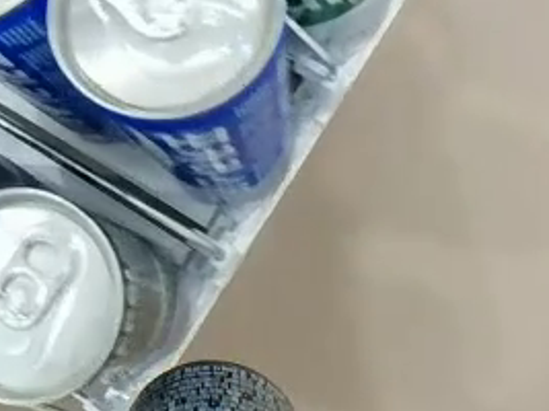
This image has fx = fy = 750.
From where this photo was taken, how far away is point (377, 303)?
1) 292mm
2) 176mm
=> 1
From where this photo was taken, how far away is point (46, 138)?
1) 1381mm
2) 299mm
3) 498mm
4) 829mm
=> 2
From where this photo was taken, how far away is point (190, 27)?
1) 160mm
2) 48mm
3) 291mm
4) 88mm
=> 1
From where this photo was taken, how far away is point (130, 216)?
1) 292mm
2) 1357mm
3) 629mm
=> 1
